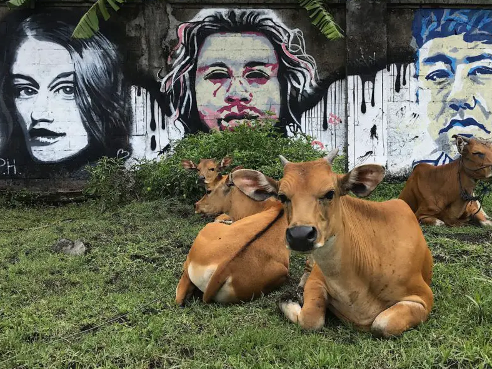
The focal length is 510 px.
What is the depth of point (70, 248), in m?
5.28
